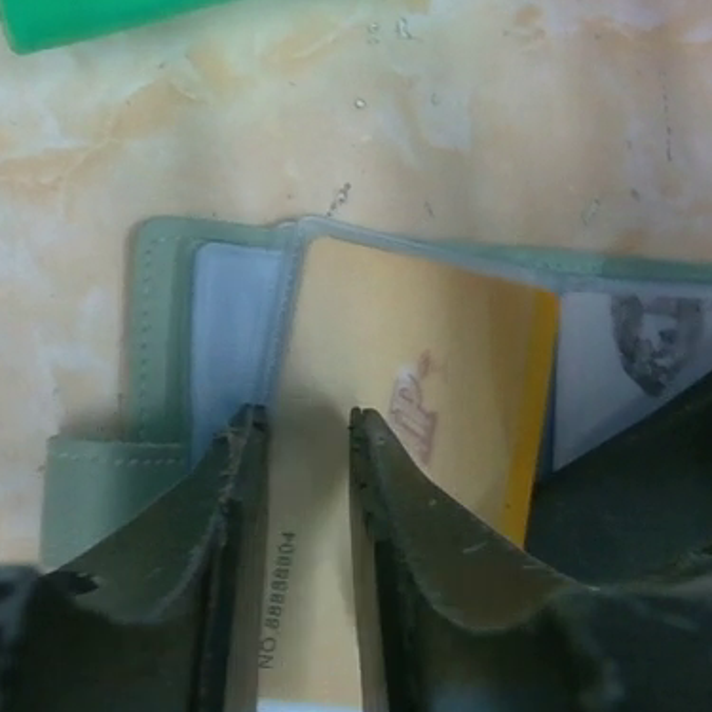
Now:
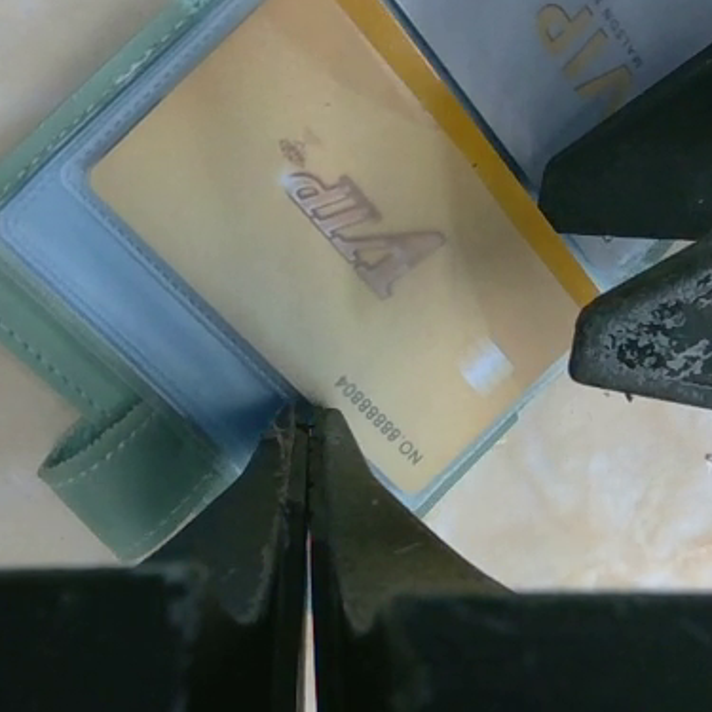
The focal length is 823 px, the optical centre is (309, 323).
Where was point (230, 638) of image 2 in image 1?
on the gripper
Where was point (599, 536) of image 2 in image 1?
out of view
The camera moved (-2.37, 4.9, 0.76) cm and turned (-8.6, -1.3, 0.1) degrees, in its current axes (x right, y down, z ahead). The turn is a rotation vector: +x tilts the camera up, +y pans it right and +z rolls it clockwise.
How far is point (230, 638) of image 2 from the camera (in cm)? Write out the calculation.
Same point in image 1: it moves with the camera, so can't triangulate
Depth by eye: about 4.1 cm
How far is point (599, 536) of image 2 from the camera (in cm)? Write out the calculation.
Same point in image 1: out of view, so can't triangulate
Depth by eye: about 18.4 cm
